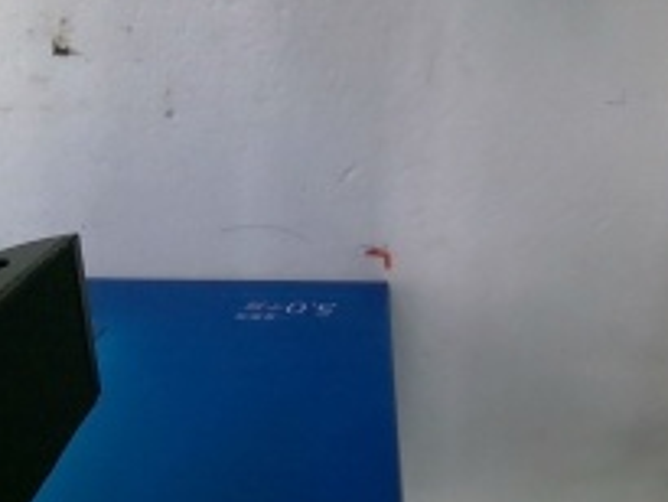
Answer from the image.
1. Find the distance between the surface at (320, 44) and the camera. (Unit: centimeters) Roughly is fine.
25 centimeters.
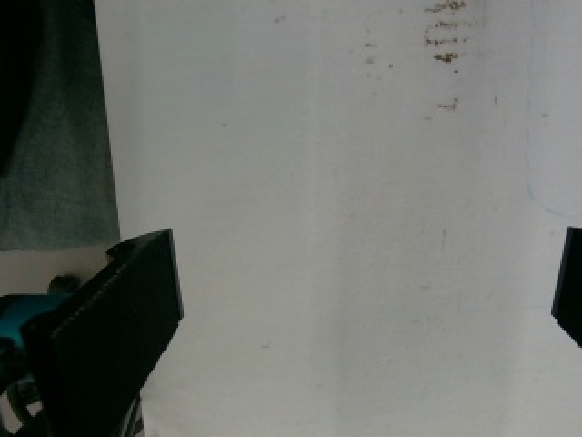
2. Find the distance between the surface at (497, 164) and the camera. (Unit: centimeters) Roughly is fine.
28 centimeters.
